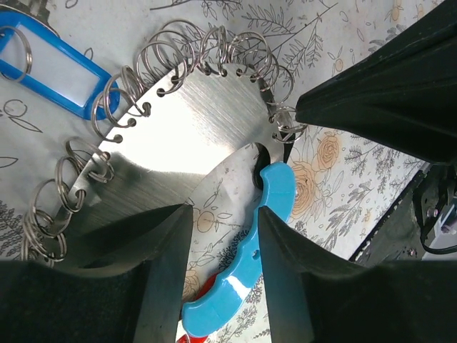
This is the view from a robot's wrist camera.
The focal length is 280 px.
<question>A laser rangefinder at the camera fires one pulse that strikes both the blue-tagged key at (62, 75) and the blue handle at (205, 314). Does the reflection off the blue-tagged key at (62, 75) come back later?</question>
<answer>No.</answer>
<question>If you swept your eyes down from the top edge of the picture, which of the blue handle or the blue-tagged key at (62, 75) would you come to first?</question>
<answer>The blue-tagged key.</answer>
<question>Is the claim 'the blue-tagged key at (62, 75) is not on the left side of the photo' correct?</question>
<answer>No.</answer>
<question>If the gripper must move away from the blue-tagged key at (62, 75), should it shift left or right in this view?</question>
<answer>Right.</answer>
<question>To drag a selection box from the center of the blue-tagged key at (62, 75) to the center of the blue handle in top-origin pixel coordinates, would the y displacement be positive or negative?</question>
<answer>Positive.</answer>
